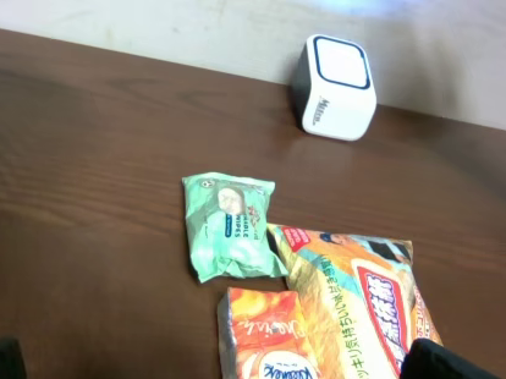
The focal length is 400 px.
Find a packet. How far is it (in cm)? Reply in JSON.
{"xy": [271, 374], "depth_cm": 22.6}
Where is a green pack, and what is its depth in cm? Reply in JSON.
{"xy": [227, 201], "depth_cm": 31.7}
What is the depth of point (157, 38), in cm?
54.0
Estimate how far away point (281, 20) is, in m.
0.533
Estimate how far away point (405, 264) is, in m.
0.283
